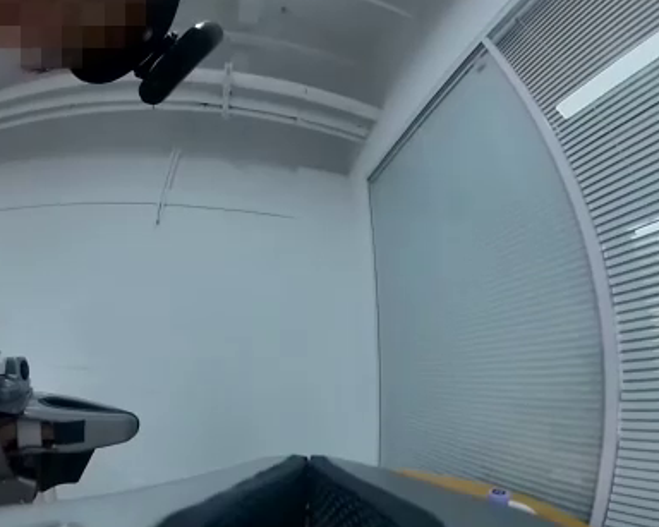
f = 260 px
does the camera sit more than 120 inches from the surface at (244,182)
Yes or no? No
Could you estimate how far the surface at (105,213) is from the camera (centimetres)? 143.4 centimetres from the camera.
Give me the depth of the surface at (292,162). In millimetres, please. Approximately 2063 millimetres.
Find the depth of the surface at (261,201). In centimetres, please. 182.6 centimetres from the camera.
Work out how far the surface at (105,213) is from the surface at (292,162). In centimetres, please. 141.5 centimetres or so.
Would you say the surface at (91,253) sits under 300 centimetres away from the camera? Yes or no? Yes
